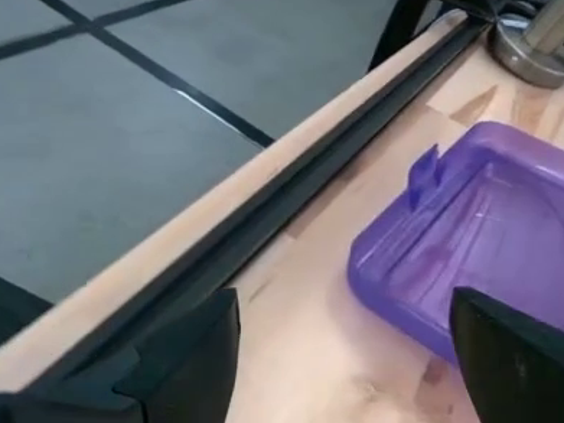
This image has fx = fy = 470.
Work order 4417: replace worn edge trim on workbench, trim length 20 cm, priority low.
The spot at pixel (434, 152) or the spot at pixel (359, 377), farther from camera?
spot at pixel (434, 152)

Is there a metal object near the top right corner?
Yes, there is.

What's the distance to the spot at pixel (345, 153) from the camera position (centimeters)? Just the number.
28.5

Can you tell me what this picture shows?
A robot gripper's dark fingers hover over a light wooden surface holding a purple plastic container, with a grey floor beyond the edge.

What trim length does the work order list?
20 cm

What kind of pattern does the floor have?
The floor is made of grey panels or tiles divided by dark lines.

